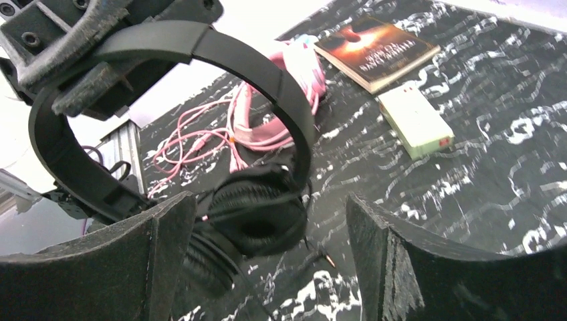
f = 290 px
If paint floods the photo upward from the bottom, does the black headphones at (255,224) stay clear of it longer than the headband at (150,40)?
no
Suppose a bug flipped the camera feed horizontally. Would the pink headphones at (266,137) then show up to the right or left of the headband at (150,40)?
left
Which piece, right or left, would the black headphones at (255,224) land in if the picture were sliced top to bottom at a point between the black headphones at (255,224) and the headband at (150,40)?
right
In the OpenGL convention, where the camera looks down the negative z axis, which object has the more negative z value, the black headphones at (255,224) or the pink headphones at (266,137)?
the pink headphones
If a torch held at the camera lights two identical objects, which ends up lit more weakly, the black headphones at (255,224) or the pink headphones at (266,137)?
the pink headphones
